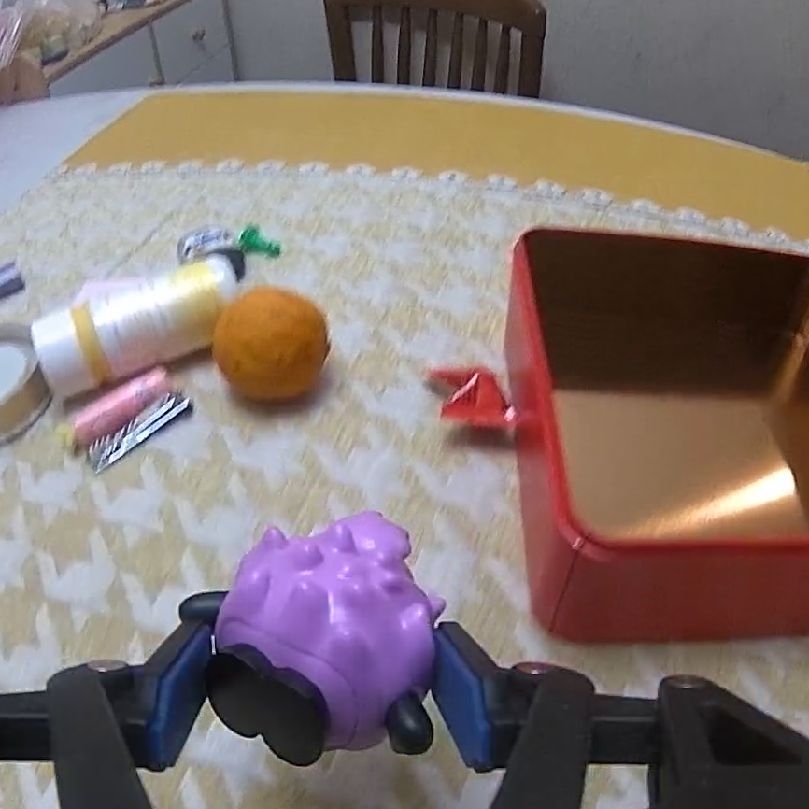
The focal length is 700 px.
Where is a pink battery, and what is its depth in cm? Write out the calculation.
Pixel: (128, 399)
Edges: (73, 433), (169, 378)
Size in pixels = √((169 − 73)² + (433 − 378)²) = 111 px
True size ≈ 5.4 cm
Distance = focal length × true size / size in pixels = 700 × 5.4 / 111 = 34.1 cm
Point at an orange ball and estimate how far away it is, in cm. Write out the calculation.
Pixel: (273, 332)
Edges: (212, 343), (328, 343)
Size in pixels = 328 − 212 = 116 px
True size ≈ 5.2 cm
Distance = focal length × true size / size in pixels = 700 × 5.2 / 116 = 31.4 cm
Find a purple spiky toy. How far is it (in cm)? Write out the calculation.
Pixel: (325, 622)
Edges: (215, 625), (433, 647)
Size in pixels = √((433 − 215)² + (647 − 625)²) = 219 px
True size ≈ 4.3 cm
Distance = focal length × true size / size in pixels = 700 × 4.3 / 219 = 13.7 cm
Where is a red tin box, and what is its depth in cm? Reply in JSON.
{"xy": [735, 462], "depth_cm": 28.0}
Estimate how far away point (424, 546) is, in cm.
27.5
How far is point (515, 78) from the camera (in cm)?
102.0
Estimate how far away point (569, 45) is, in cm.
103.0
